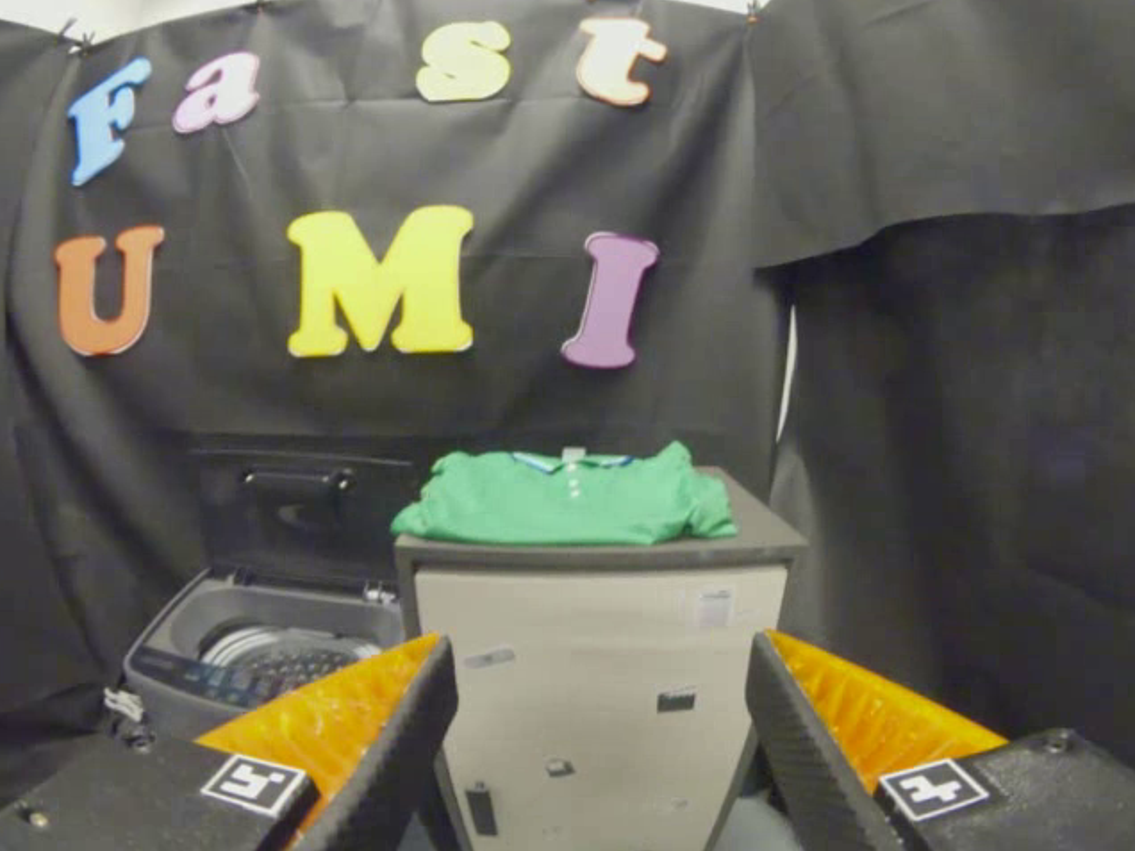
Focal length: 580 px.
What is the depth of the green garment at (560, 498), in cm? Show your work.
Real span: about 31.9 cm
Opposite edges: (410, 506), (725, 490)
Apparent span = sqrt((725 - 410)^2 + (506 - 490)^2) = 315 px
Distance from the camera = focal length * real span / apparent span = 580 * 31.9 / 315 = 58.7 cm
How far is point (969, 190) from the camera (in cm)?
51.4
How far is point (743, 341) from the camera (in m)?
1.081
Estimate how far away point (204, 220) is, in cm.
88.2
